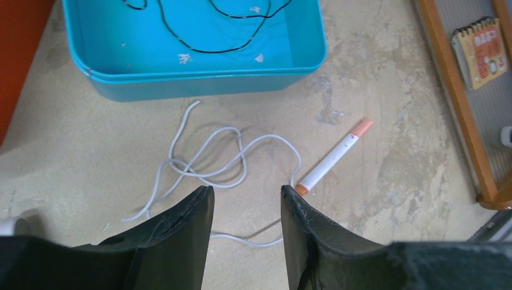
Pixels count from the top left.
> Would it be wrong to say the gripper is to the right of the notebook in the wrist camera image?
yes
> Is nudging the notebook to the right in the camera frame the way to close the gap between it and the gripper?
no
